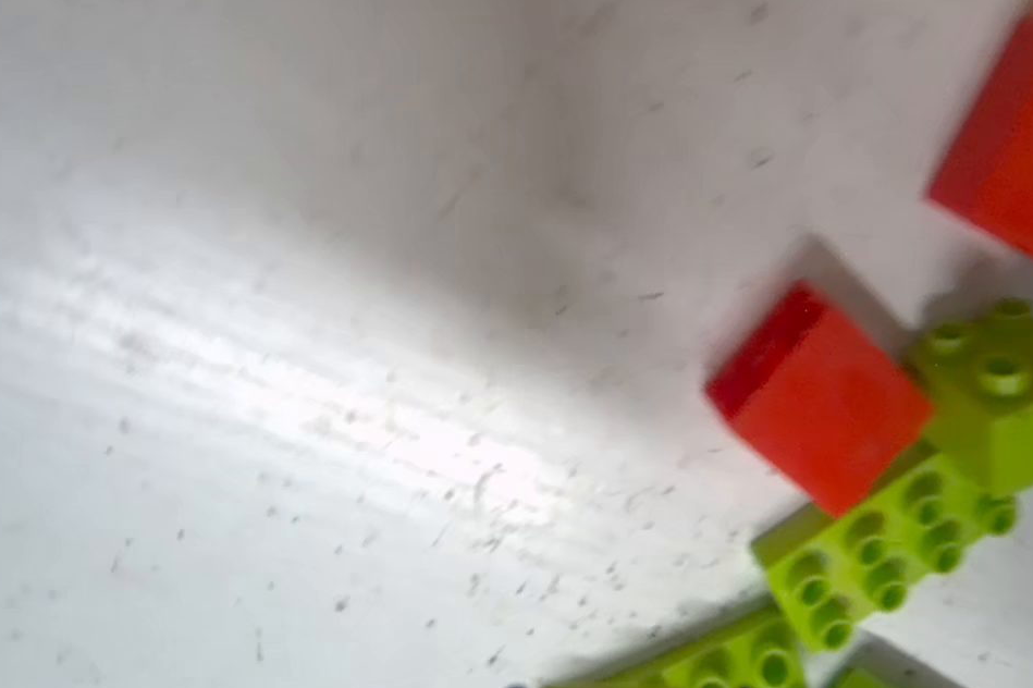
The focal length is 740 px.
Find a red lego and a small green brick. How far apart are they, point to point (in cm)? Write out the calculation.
Red lego: at (814, 394), depth ≈ 14.8 cm
Small green brick: at (1032, 394), depth ≈ 14.4 cm
Gap across the image ≈ 4.2 cm
Depth gap = 14.8 − 14.4 = 0.4 cm
Total distance = √(gap across the image² + depth gap²) = √(4.2² + 0.4²) = 4.2 cm
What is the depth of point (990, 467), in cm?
14.7
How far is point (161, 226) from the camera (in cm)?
12.0
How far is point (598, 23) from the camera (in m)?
0.127
